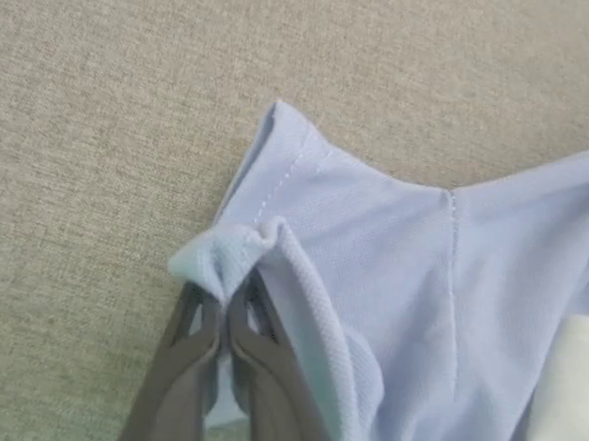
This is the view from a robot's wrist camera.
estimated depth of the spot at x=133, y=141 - 14.8 cm
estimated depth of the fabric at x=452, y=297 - 16.2 cm
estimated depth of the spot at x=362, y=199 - 16.4 cm
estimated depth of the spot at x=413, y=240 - 16.7 cm
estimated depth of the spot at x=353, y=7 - 21.1 cm
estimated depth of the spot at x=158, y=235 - 14.0 cm
